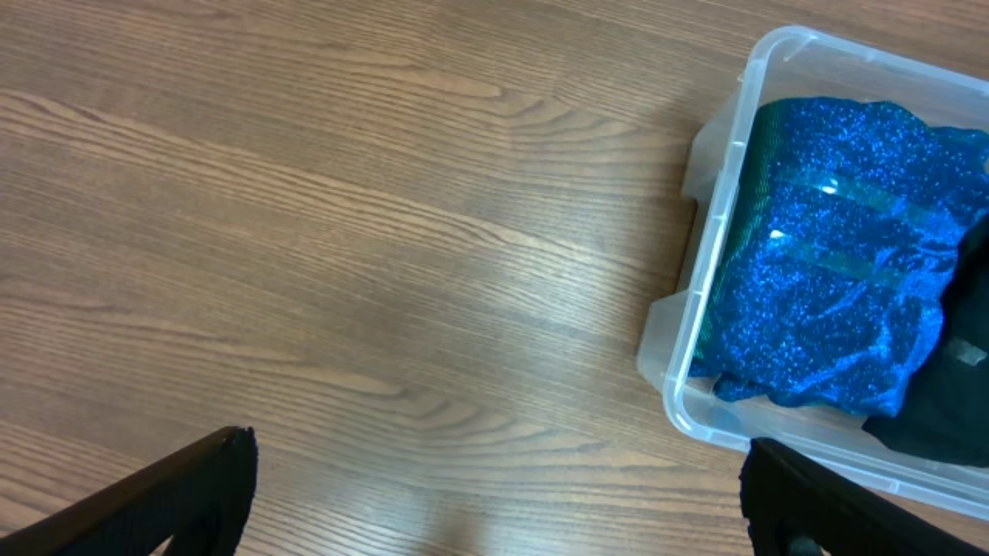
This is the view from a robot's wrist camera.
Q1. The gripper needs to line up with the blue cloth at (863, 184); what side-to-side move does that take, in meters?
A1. right by 0.238

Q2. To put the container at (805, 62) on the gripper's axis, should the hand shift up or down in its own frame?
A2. up

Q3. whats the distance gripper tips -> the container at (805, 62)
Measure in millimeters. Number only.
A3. 368

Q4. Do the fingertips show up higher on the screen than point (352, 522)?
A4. yes

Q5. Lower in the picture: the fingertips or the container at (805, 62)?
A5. the fingertips

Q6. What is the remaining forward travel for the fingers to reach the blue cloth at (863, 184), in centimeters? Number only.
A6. 24.8

